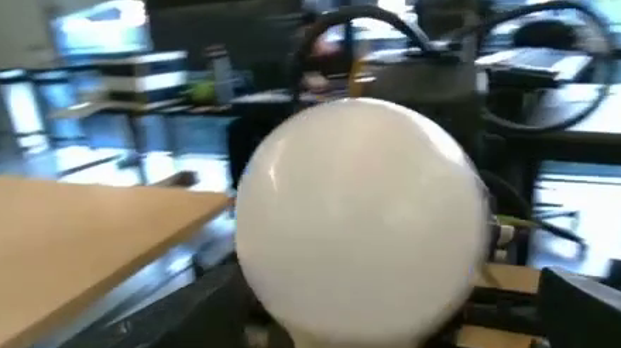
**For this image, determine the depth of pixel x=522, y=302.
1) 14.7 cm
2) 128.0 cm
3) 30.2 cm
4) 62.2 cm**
4

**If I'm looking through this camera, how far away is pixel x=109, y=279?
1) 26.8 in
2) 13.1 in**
1

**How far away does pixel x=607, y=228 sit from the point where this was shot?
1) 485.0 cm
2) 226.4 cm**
2

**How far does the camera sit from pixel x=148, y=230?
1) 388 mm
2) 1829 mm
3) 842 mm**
3

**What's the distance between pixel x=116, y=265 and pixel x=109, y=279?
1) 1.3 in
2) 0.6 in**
1

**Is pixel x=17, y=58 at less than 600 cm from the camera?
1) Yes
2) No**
1

